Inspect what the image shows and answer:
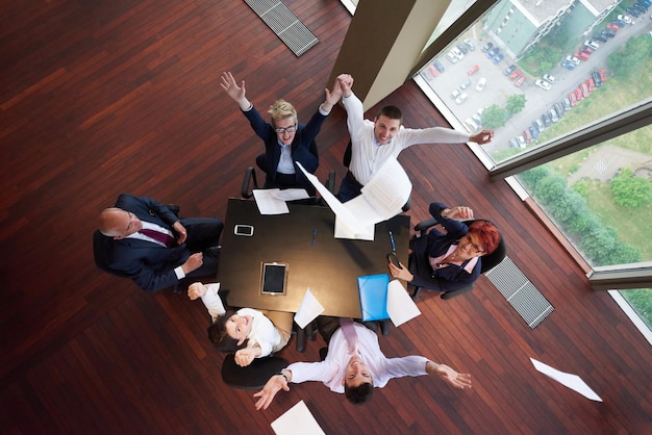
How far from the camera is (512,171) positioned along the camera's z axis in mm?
3639

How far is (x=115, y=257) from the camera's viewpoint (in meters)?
2.32

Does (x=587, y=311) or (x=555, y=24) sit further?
(x=587, y=311)

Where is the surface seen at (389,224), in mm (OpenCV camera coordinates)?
(430, 46, 2660)

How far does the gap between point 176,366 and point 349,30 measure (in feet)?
10.1

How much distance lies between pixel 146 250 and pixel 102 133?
1.90 m

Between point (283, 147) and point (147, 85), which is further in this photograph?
point (147, 85)

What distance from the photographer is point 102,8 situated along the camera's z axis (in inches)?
161

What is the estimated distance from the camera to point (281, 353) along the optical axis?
3.21 metres

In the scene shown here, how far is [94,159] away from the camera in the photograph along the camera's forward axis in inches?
144

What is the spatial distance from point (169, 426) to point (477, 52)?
404 cm

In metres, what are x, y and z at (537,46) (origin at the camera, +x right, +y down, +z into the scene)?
(1.64, -1.33, 3.02)

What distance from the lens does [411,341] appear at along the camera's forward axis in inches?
133

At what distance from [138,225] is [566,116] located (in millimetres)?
3313

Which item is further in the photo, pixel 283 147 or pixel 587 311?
pixel 587 311

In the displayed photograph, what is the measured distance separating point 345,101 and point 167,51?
2437 millimetres

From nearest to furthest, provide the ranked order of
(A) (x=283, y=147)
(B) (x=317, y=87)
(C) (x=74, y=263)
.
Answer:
(A) (x=283, y=147) < (C) (x=74, y=263) < (B) (x=317, y=87)

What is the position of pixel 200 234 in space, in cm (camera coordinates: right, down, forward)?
(-94, 13, 293)

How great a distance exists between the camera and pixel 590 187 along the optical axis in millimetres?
3434

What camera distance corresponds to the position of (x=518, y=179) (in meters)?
3.91

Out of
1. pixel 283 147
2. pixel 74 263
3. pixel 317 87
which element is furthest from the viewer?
pixel 317 87

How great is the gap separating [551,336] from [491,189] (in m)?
1.46

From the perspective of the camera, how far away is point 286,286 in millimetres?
2492
